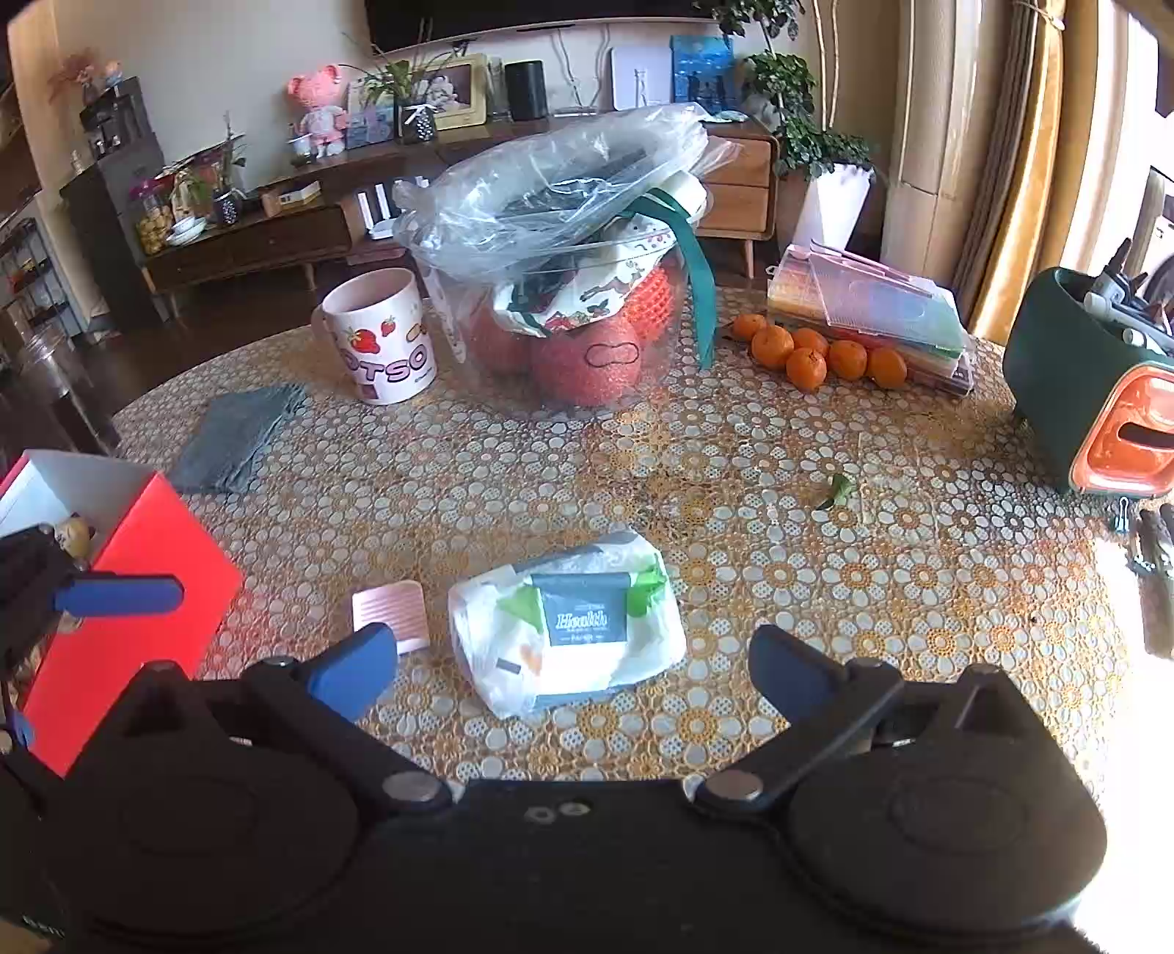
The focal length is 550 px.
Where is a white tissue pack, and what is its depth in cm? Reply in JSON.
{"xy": [585, 621], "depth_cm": 25.0}
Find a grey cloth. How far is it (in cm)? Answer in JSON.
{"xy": [238, 425], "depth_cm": 43.2}
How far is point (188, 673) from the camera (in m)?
0.27
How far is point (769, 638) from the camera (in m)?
0.12
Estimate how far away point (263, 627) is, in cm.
30.1
